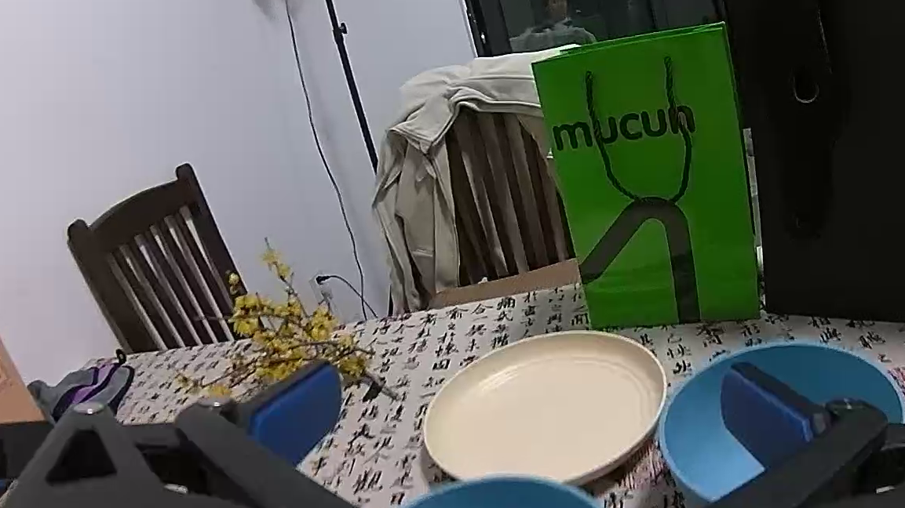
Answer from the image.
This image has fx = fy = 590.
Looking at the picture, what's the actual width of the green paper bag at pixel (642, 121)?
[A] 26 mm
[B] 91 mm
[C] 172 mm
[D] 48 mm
C
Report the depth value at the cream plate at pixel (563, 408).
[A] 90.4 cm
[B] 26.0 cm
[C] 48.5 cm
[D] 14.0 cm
C
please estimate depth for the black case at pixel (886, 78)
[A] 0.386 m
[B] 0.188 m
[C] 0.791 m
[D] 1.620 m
A
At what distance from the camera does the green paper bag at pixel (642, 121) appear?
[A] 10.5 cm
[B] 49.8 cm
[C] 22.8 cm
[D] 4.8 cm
B
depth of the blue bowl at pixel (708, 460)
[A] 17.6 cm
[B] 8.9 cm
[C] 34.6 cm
C
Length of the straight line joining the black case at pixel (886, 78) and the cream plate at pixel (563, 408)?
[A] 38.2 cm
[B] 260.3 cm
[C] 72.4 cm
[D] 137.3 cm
A
